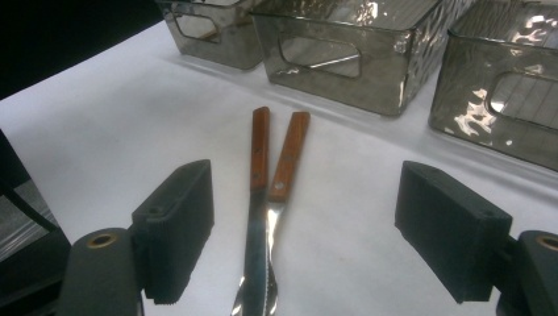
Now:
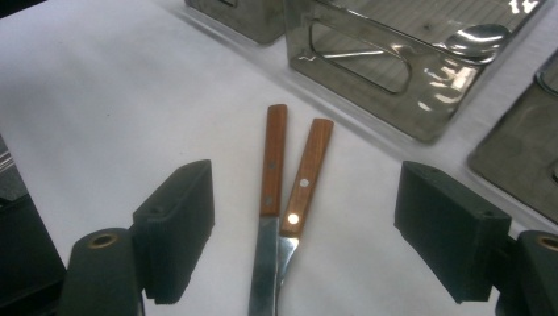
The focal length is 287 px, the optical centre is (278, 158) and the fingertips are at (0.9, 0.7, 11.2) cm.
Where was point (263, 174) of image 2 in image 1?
[251, 158]
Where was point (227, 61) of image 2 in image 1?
[216, 87]
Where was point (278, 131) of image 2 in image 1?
[262, 125]
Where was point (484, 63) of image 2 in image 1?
[412, 29]
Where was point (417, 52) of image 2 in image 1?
[362, 36]
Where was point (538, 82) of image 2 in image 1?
[452, 33]
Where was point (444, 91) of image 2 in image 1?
[391, 66]
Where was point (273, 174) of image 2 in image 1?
[259, 157]
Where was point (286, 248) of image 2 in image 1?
[273, 212]
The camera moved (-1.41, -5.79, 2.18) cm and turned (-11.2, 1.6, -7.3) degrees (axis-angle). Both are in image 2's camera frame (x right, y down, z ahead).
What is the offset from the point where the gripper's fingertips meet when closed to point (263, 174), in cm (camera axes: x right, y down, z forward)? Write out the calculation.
Same point in image 1: (251, 158)
Lens distortion: small
Without the rotation = (251, 158) rotated by (11.2, -1.6, 7.3) degrees = (246, 97)
Shift in y = 97 − 174 = -77 px
Pixels from centre = 97 − 158 = -61 px
Depth = (focal length × move down − pixels from centre × move ahead) / shift = (287 × (-5.79) − (-61) × 2.18) / (-77) = (-1661.73 − (-132.98)) / (-77) = -1528.75 / (-77) = 19.9 cm
Right of the camera = (x − centre x) × depth / focal length = (263 − 278) × 19.9 / 287 = -1.0 cm
Down from the camera = (y − centre y) × depth / focal length = (174 − 158) × 19.9 / 287 = 1.1 cm
Offset = (right, down, depth) − fingertips = (-1.0, 1.1, 19.9) − (0.9, 0.7, 11.2) = (-1.9, 0.4, 8.7) cm
Is that point where the fingertips would close? no
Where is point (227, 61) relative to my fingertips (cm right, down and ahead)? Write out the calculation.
Same point in image 1: (216, 87)
Lens distortion: small
Without the rotation = (216, 87) rotated by (11.2, -1.6, 7.3) degrees = (217, 14)
Shift in y = 14 − 61 = -47 px
Pixels from centre = 14 − 158 = -144 px
Depth = (focal length × move down − pixels from centre × move ahead) / shift = (287 × (-5.79) − (-144) × 2.18) / (-47) = (-1661.73 − (-313.92)) / (-47) = -1347.81 / (-47) = 28.7 cm
Right of the camera = (x − centre x) × depth / focal length = (227 − 278) × 28.7 / 287 = -5.1 cm
Down from the camera = (y − centre y) × depth / focal length = (61 − 158) × 28.7 / 287 = -9.7 cm
Offset = (right, down, depth) − fingertips = (-5.1, -9.7, 28.7) − (0.9, 0.7, 11.2) = (-6.0, -10.4, 17.5) cm
Is that point where the fingertips would close? no
